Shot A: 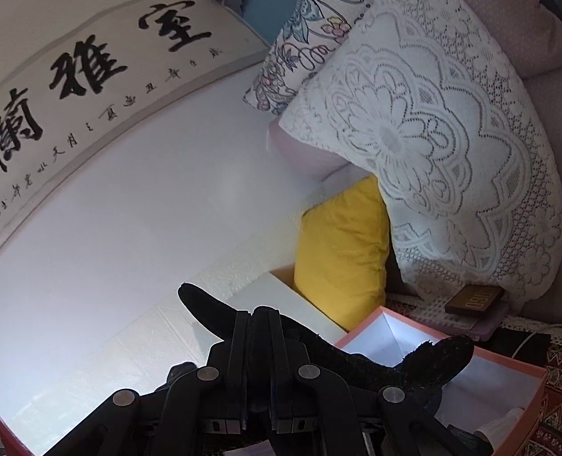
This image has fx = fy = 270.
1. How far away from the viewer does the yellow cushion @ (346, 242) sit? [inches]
Maybe 24.7 inches.
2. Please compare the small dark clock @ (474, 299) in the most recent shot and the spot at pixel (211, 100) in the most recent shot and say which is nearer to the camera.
It's the small dark clock @ (474, 299) in the most recent shot.
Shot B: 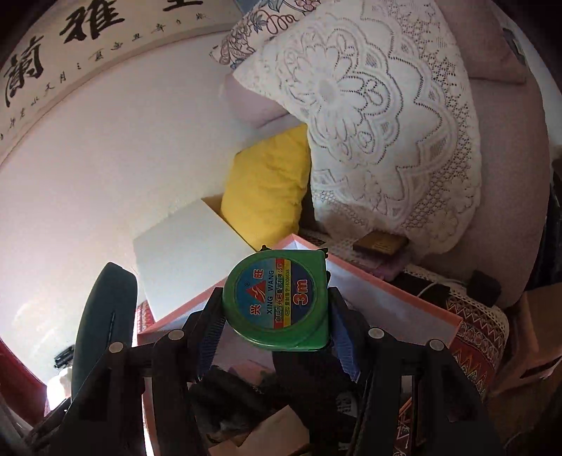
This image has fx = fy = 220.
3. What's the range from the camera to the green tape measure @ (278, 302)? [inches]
Its depth is about 4.0 inches.
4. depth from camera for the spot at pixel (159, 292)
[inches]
Maybe 19.2 inches.
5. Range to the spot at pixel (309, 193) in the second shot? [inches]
The camera is 23.3 inches from the spot at pixel (309, 193) in the second shot.
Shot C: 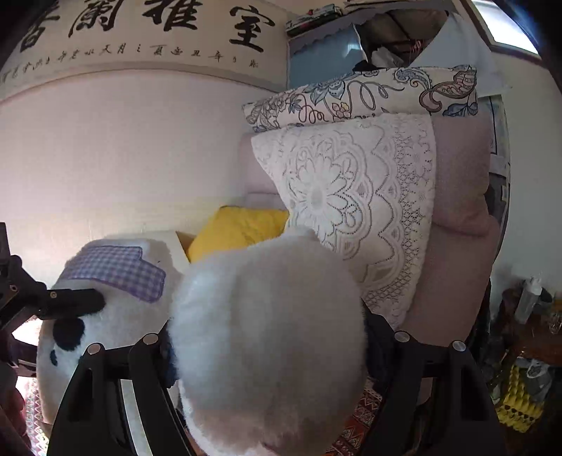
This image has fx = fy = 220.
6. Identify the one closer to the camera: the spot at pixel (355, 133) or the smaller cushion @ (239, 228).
The spot at pixel (355, 133) is closest.
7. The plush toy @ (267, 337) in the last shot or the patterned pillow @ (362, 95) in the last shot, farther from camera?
The patterned pillow sits farther back.
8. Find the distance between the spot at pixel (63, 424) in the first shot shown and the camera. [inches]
Roughly 23.8 inches.
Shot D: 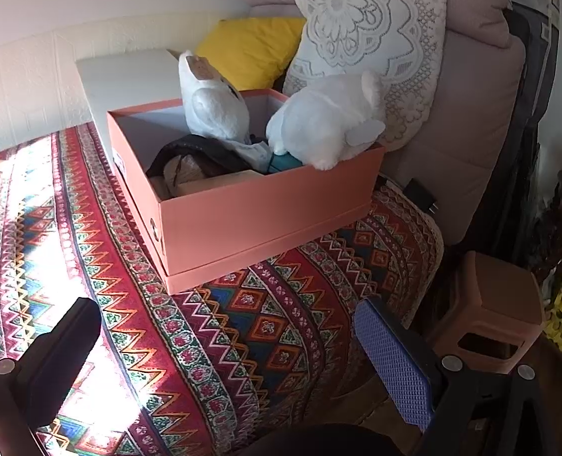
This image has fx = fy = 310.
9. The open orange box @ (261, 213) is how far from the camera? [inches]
13.2 inches or so.
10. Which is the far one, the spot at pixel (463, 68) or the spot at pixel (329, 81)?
The spot at pixel (463, 68) is the more distant one.
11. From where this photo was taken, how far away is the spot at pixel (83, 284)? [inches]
It's about 12.2 inches away.
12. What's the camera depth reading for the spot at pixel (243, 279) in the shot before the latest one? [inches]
3.5 inches.
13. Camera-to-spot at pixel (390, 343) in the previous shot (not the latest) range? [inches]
Somewhere near 2.8 inches.
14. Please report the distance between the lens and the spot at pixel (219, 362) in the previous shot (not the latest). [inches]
Maybe 2.5 inches.
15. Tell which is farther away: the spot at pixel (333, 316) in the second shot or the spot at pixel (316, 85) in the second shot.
The spot at pixel (316, 85) in the second shot is more distant.
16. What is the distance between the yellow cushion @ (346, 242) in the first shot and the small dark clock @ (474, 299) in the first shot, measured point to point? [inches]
About 12.6 inches.
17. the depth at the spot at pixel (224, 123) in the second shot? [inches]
29.3 inches or so.
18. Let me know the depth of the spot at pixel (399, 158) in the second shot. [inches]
Estimated at 12.4 inches.
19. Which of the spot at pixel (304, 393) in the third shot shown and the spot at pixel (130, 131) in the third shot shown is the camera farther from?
The spot at pixel (130, 131) in the third shot shown.
